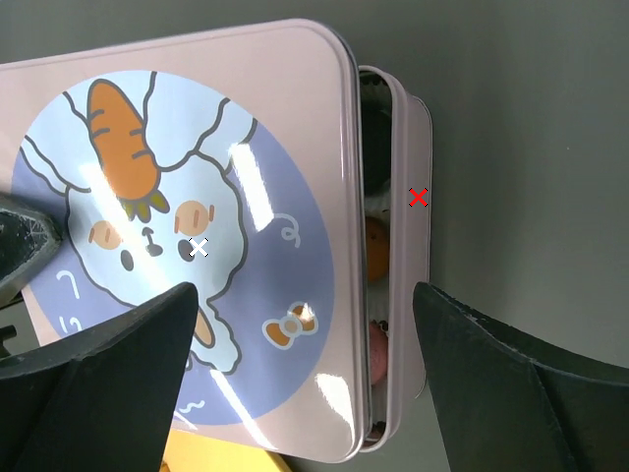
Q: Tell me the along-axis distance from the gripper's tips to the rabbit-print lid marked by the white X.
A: 1.5 cm.
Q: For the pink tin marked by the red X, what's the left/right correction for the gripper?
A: 5.2 cm right.
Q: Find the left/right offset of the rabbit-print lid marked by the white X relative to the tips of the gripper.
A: 4.2 cm left.
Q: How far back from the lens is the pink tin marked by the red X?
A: 17.8 cm.
